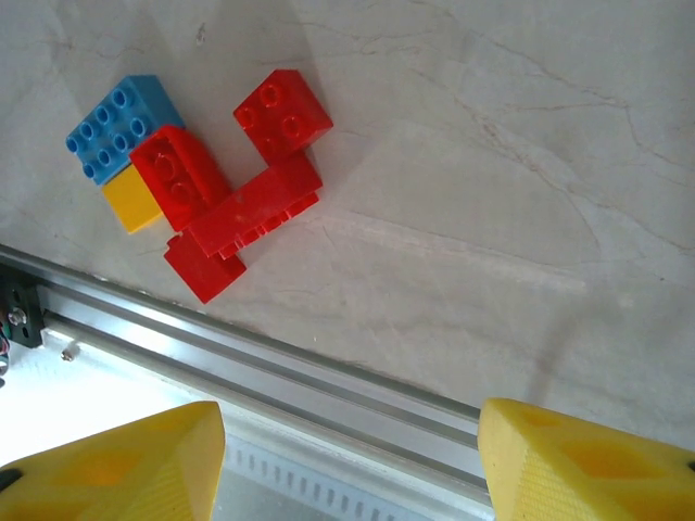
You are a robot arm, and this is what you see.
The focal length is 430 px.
the depth at the loose red bricks near (255, 201), in millimetres? A rough figure will do. Leave out the unit. 197
Looking at this photo, is pixel (288, 125) or pixel (17, 107) farther from where the picture was taken? pixel (17, 107)
What's the depth of pixel (569, 344) in this frame, in millimetres? A rough figure will do. Leave out the unit. 202
